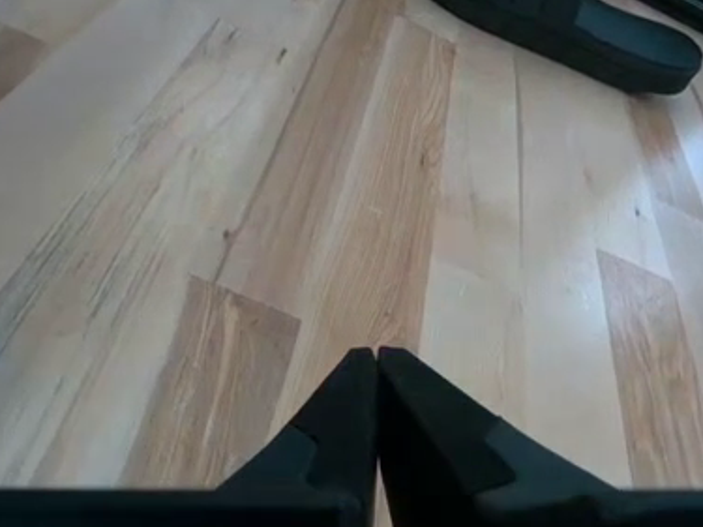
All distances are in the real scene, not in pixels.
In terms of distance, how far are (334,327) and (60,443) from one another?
95 millimetres

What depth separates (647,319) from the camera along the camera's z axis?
0.951ft

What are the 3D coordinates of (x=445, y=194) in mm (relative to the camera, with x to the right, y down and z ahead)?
(44, -33, 292)

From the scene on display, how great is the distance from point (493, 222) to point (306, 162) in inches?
3.72

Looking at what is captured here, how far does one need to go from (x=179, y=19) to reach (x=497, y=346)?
0.22m

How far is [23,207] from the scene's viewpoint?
0.19 m

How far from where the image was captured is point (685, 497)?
0.04 m

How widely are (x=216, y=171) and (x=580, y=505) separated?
21.8 centimetres

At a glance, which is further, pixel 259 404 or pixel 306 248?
pixel 306 248

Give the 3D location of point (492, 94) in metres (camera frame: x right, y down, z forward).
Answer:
(0.085, -0.103, 0.375)

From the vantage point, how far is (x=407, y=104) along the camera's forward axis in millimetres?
330

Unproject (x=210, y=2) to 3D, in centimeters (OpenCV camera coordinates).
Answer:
(-7.5, -13.8, 32.0)

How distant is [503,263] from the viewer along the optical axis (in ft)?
0.90

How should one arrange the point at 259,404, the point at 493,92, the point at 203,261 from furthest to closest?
the point at 493,92, the point at 203,261, the point at 259,404

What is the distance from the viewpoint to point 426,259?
0.840 ft

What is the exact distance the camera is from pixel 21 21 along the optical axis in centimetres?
25.2

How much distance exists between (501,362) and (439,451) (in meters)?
0.17

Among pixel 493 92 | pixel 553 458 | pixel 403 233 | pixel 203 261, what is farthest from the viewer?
pixel 493 92

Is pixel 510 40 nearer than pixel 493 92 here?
No

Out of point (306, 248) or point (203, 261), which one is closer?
point (203, 261)

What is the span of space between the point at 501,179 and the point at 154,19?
0.19 m

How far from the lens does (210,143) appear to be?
0.25 meters

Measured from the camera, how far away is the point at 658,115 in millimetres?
461
